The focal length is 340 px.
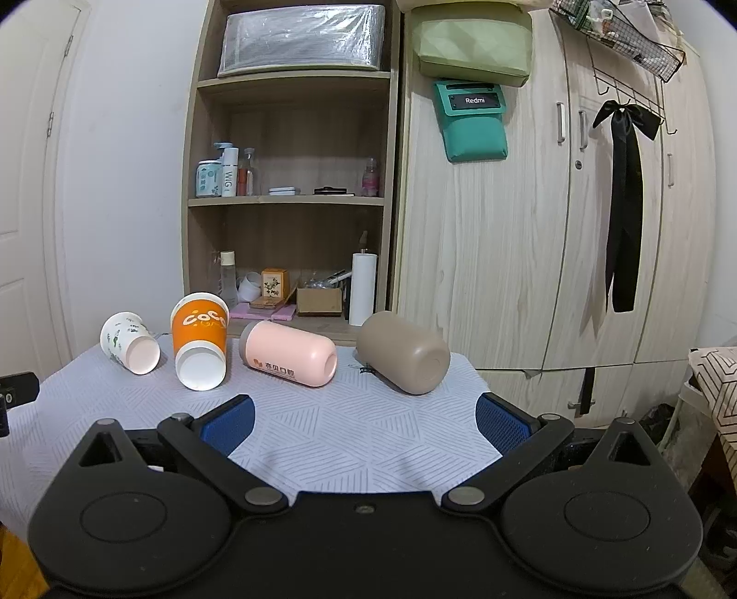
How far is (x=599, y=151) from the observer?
0.608 metres

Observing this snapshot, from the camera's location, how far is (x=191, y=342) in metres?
0.345

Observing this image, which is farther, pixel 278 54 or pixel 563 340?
pixel 563 340

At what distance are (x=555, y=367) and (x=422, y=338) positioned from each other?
1.926 ft

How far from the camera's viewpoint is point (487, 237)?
2.213ft

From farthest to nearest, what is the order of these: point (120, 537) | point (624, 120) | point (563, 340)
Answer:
1. point (563, 340)
2. point (624, 120)
3. point (120, 537)

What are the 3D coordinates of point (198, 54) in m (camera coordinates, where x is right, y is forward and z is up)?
(-0.405, 0.576, 0.647)

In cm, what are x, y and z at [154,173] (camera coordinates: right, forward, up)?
(-74.3, 97.3, 51.5)

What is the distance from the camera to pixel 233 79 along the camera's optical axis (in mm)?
608

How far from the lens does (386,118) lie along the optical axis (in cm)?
70.3

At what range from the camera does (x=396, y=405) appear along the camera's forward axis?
0.371 m

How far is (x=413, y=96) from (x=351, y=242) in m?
0.493

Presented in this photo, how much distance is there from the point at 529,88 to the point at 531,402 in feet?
2.536

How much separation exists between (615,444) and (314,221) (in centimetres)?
99.4

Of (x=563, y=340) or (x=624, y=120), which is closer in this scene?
(x=624, y=120)

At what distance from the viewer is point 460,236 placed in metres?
0.674

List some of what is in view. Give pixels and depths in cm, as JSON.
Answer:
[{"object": "pink cup", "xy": [288, 353], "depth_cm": 38.1}, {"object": "tan cup", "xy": [403, 353], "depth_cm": 37.8}, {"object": "white leaf-print paper cup", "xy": [129, 343], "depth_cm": 34.3}, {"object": "orange paper cup", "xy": [201, 341], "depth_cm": 34.9}]

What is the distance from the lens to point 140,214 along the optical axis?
1.013 metres
